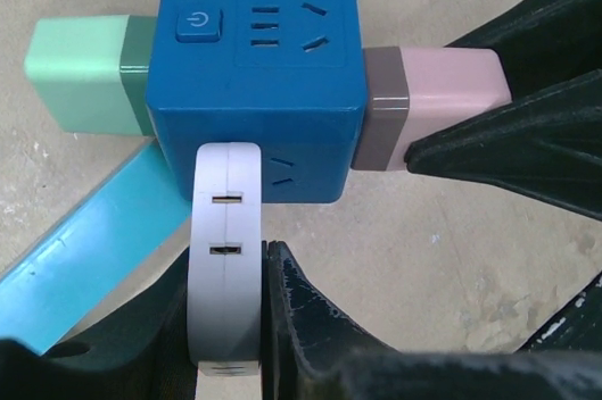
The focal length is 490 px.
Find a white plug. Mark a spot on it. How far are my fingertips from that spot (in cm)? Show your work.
Where the fingertips would meet: at (239, 248), depth ≈ 14.8 cm
White plug: at (227, 198), depth ≈ 11.6 cm
Forward = object depth − fingertip depth = 11.6 − 14.8 = -3.2 cm
Right of the fingertips ≈ -0.1 cm
Down from the fingertips ≈ -1.7 cm
Distance = √(forward² + right² + down²) = √((-3.2)² + (-0.1)² + (-1.7)²) = 3.6 cm
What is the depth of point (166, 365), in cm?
9.1
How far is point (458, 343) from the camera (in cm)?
28.5
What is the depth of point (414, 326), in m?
0.276
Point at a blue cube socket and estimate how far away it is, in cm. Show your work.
Pixel: (260, 84)
Edge pixels: (148, 80), (365, 80)
Size in pixels = 365 − 148 = 217 px
Actual size ≈ 5.8 cm
Depth = focal length × actual size ÷ size in pixels = 490 × 5.8 ÷ 217 = 13.1 cm
